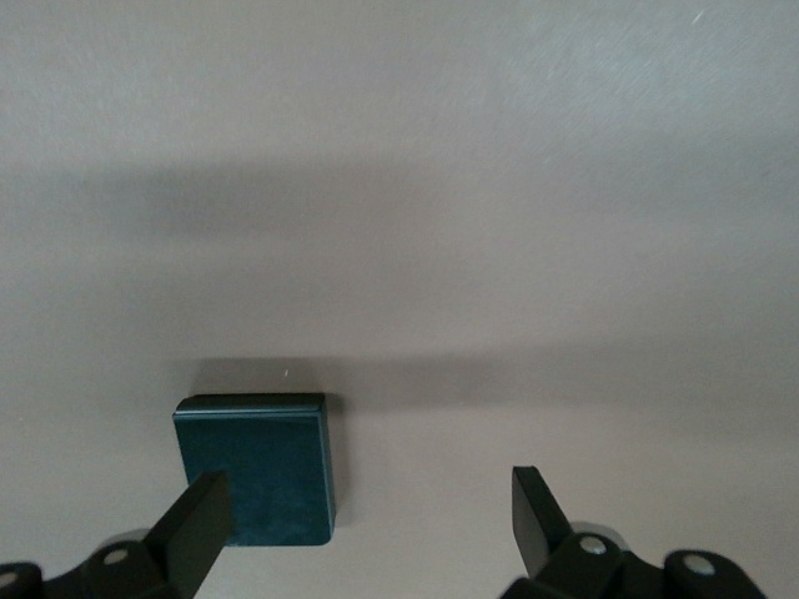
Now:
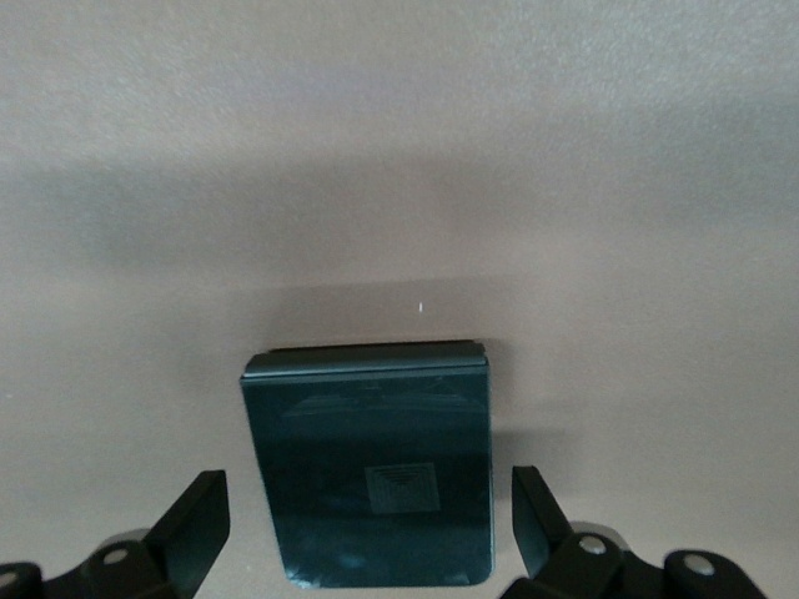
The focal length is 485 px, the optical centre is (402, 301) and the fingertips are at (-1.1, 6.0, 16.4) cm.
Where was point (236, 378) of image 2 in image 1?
[167, 415]
